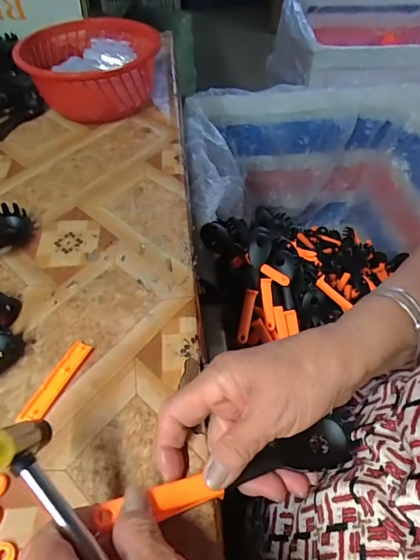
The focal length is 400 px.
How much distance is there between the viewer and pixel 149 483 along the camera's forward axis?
0.248 meters

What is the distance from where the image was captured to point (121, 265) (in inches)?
14.44

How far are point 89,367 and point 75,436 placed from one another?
52mm

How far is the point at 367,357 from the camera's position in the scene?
248mm

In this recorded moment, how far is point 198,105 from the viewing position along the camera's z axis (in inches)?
41.12

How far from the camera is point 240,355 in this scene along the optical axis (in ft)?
0.813

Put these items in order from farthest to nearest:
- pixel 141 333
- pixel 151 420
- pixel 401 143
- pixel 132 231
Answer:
pixel 401 143
pixel 132 231
pixel 141 333
pixel 151 420

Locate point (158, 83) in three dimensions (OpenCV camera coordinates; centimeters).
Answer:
(-7.8, -30.1, 60.7)

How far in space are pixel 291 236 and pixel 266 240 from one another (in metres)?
0.810

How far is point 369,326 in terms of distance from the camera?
0.262 meters

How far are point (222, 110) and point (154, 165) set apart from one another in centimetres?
71.8

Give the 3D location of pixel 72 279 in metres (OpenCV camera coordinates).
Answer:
(-0.123, -0.001, 0.355)

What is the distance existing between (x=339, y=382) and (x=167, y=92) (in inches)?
20.01

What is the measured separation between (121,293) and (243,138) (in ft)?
3.014

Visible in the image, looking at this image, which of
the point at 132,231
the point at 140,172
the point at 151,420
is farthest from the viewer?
the point at 140,172

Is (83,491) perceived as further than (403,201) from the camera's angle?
No

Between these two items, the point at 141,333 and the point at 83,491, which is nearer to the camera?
the point at 83,491

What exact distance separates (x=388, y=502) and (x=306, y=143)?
106.4cm

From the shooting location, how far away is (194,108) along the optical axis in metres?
1.026

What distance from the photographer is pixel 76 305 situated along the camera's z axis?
33.5cm

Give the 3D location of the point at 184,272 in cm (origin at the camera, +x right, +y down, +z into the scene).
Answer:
(-2.3, -0.7, 35.9)

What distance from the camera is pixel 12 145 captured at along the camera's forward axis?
1.647 ft

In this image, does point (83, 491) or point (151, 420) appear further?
point (151, 420)
